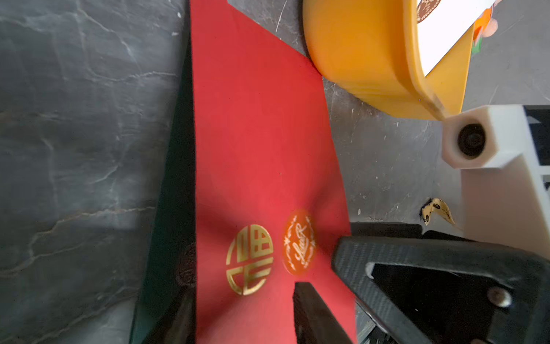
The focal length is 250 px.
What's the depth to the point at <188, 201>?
11.0 centimeters
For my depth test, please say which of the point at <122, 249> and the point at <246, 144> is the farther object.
the point at <246, 144>
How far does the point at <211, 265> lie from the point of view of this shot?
10.0 centimeters
